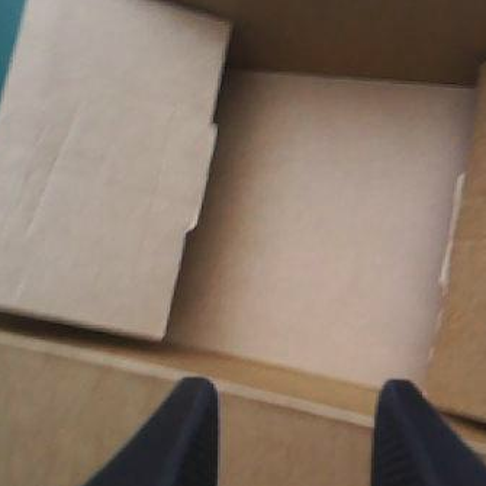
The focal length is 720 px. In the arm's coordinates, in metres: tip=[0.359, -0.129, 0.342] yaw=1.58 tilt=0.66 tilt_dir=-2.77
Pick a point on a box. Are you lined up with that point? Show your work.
Box: at (341, 264)
Where the gripper would land if it went straight down: (423, 429)
Gap right in the image ≈ -0.042 m
Gap up in the image ≈ 0.088 m
Image right, in the arm's axes = (cos(yaw), sin(yaw)) = (cos(1.58), sin(1.58)) = (-0.009, 1.000)
Image up, in the arm's axes = (-sin(yaw), cos(yaw)) = (-1.000, -0.009)
Move = gap right × image right + gap up × image up = -0.042 × (-0.009, 1.000) + 0.088 × (-1.000, -0.009) = (-0.088, -0.043) m
New position = tip + move = (0.359, -0.129) + (-0.088, -0.043) = (0.271, -0.172) m
Length of the move = √((-0.088)² + (-0.043)²) = 0.098 m
Lined up (within 0.02 m)? 0.098 ≥ 0.02, so no
